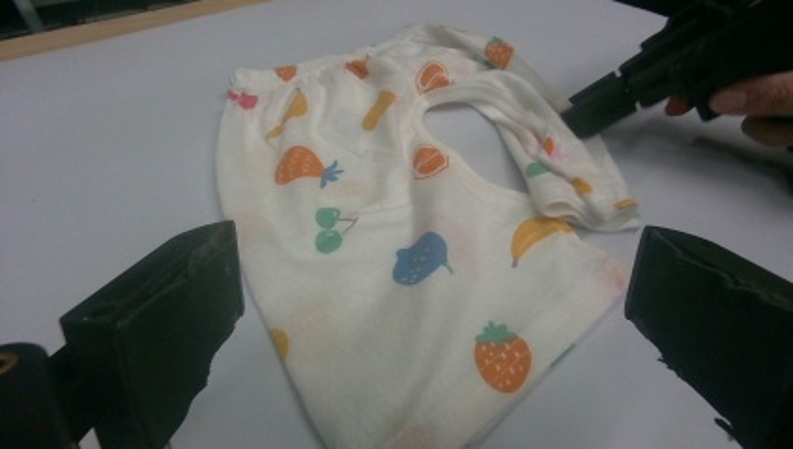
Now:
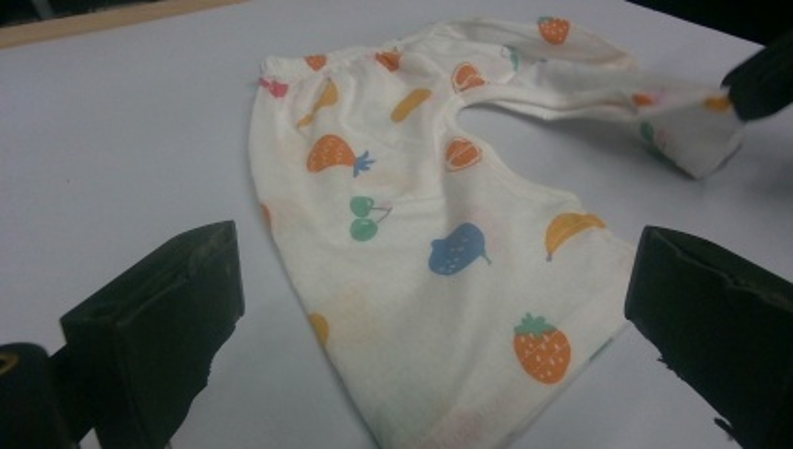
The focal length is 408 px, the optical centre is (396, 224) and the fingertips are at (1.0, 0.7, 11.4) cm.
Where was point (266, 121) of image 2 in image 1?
[235, 133]
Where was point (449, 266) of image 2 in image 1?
[412, 276]
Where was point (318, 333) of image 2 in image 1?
[279, 349]
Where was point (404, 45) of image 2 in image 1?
[377, 52]
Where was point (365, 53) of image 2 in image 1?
[335, 62]
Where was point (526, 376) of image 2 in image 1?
[485, 386]
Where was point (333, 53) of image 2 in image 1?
[304, 63]
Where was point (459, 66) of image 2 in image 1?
[424, 67]
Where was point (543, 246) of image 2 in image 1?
[509, 252]
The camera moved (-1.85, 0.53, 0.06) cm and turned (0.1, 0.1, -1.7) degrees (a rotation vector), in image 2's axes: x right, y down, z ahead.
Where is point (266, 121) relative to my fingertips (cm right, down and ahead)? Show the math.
Same point in image 1: (235, 133)
Lens distortion: small
Corrected for the turn = (235, 133) rotated by (-0.1, -0.1, 1.7) degrees = (237, 129)
Parallax in x = 237 − 266 = -29 px
Pixels from centre = 237 − 396 = -159 px
Depth = (focal length × move right − pixels from centre × move ahead) / parallax = (408 × (-1.85) − (-159) × 0.06) / (-29) = (-754.8 − (-9.54)) / (-29) = -745.26 / (-29) = 25.7 cm
Right of the camera = (x − centre x) × depth / focal length = (266 − 396) × 25.7 / 408 = -8.2 cm
Down from the camera = (y − centre y) × depth / focal length = (121 − 224) × 25.7 / 408 = -6.5 cm
Offset = (right, down, depth) − fingertips = (-8.2, -6.5, 25.7) − (1.0, 0.7, 11.4) = (-9.2, -7.2, 14.3) cm
Between the fingers? no
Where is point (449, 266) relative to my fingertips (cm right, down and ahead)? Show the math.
Same point in image 1: (412, 276)
Lens distortion: small
Corrected for the turn = (412, 276) rotated by (-0.1, -0.1, 1.7) degrees = (410, 277)
Parallax in x = 410 − 449 = -39 px
Pixels from centre = 410 − 396 = 14 px
Depth = (focal length × move right − pixels from centre × move ahead) / parallax = (408 × (-1.85) − 14 × 0.06) / (-39) = (-754.8 − 0.84) / (-39) = -755.64 / (-39) = 19.4 cm
Right of the camera = (x − centre x) × depth / focal length = (449 − 396) × 19.4 / 408 = 2.5 cm
Down from the camera = (y − centre y) × depth / focal length = (266 − 224) × 19.4 / 408 = 2.0 cm
Offset = (right, down, depth) − fingertips = (2.5, 2.0, 19.4) − (1.0, 0.7, 11.4) = (1.5, 1.3, 8.0) cm
Between the fingers? no
